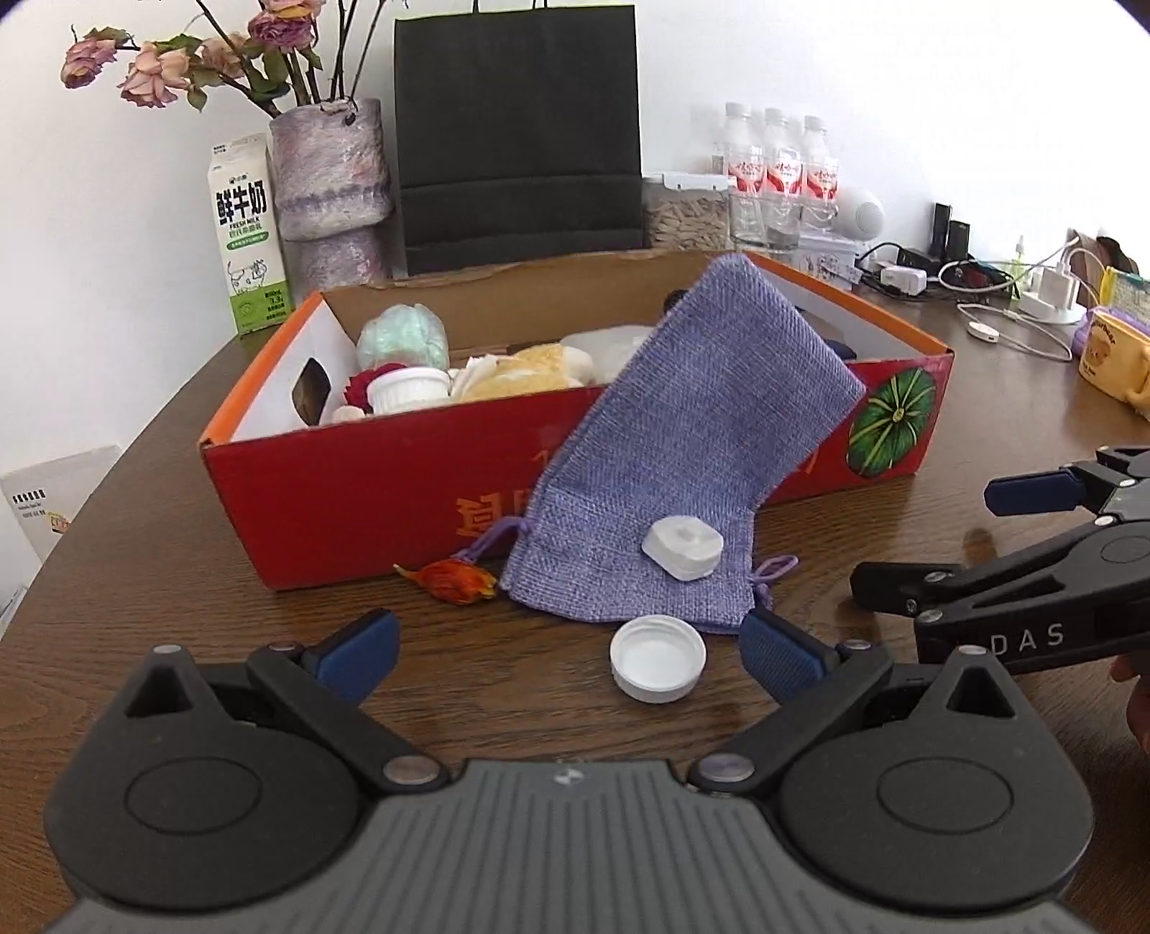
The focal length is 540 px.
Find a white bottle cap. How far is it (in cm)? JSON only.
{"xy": [657, 658], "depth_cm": 16.0}
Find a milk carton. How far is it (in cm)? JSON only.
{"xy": [249, 237], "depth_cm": 47.4}
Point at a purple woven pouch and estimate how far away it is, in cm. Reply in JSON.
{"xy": [690, 445], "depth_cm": 18.8}
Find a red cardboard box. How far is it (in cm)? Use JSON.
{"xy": [359, 496], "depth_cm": 17.7}
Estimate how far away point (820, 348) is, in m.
0.165
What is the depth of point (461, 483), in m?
0.183
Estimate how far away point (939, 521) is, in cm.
21.5
